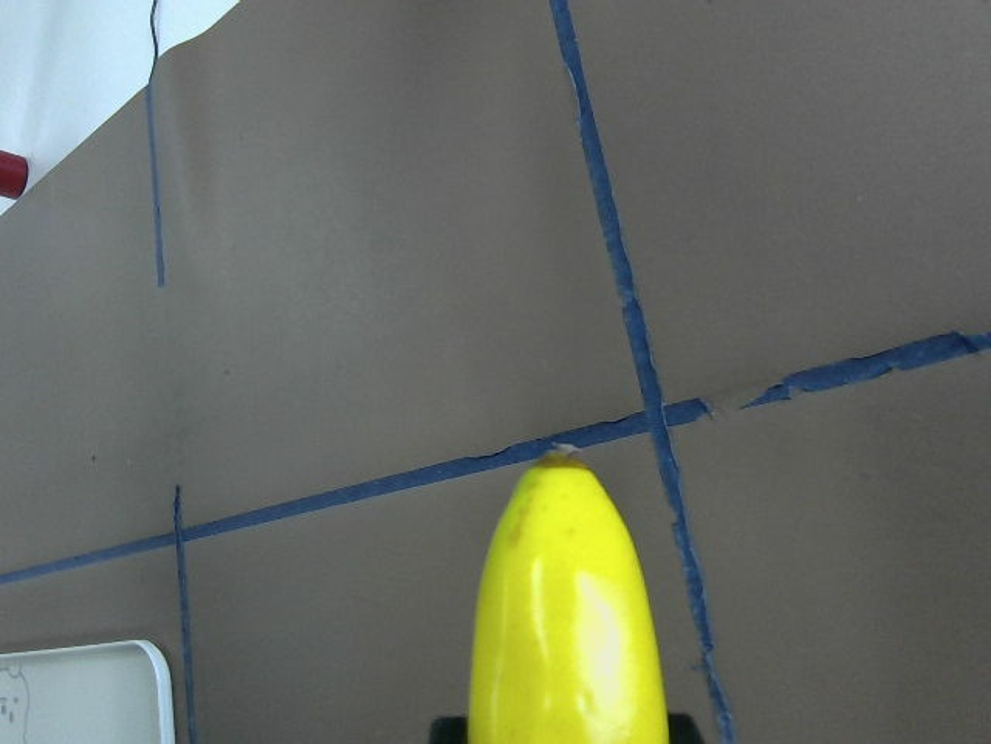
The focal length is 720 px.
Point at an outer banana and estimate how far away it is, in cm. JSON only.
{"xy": [565, 665], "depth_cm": 13.4}
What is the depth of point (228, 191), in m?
0.56
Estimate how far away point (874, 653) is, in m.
0.28
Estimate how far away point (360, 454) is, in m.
0.45
